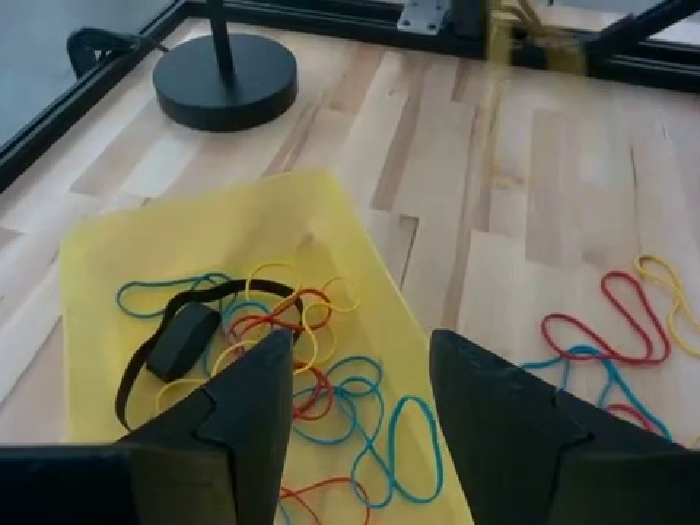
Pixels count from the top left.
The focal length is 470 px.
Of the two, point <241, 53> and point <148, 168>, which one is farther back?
point <241, 53>
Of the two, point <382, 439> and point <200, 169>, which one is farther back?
point <200, 169>
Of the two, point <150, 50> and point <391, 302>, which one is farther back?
point <150, 50>
